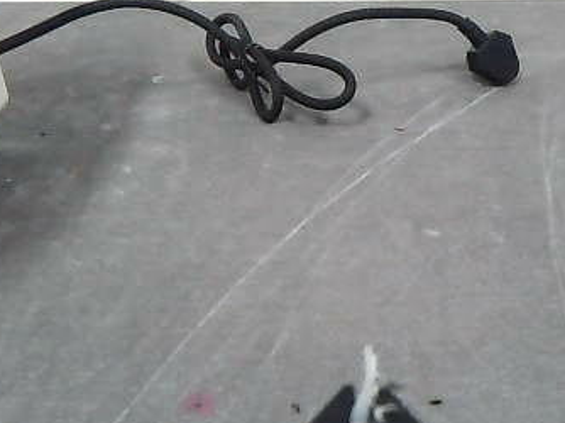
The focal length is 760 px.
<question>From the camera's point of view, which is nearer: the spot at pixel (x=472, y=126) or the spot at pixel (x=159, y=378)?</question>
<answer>spot at pixel (x=159, y=378)</answer>
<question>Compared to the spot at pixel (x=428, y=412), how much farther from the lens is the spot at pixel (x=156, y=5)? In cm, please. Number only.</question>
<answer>23.5</answer>
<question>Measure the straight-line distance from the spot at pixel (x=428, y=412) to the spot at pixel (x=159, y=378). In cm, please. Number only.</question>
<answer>10.4</answer>
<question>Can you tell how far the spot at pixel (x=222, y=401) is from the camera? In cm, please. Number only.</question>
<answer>28.5</answer>
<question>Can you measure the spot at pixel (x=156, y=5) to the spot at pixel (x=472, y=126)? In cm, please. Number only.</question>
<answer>21.6</answer>
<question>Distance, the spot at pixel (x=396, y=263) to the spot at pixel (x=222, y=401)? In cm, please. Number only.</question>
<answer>11.4</answer>
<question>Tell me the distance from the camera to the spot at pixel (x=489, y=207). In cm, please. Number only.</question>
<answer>39.4</answer>
